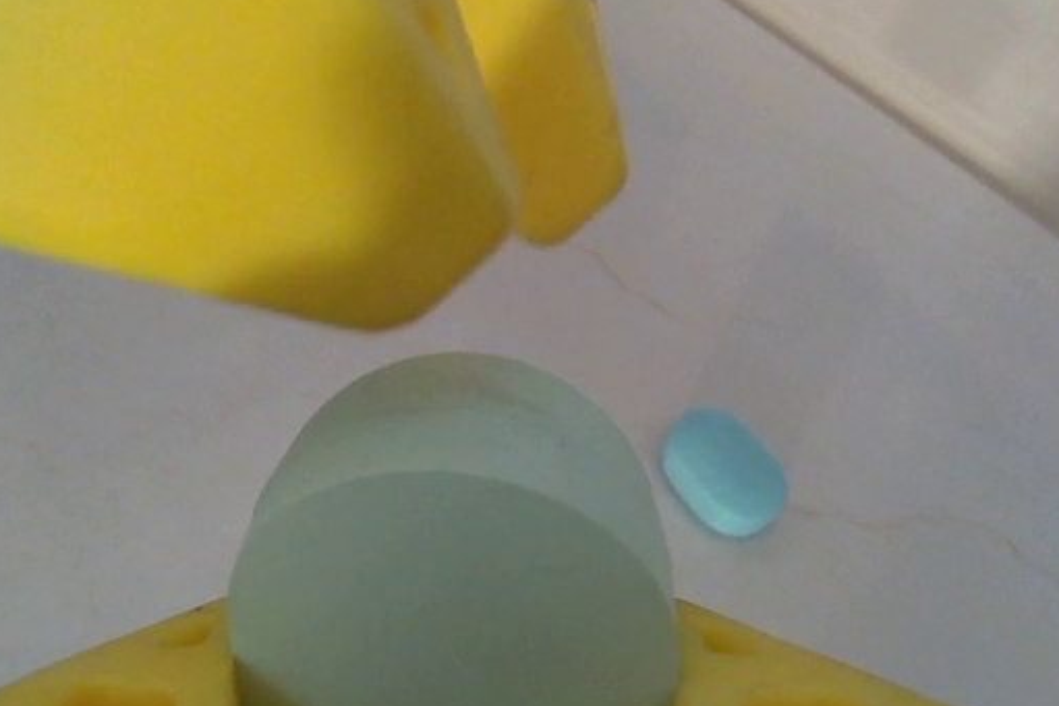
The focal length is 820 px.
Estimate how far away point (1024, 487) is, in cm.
39.7
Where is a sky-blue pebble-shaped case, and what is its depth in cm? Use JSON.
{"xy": [726, 473], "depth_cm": 35.8}
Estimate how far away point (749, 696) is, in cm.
7.0
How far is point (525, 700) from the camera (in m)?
0.071
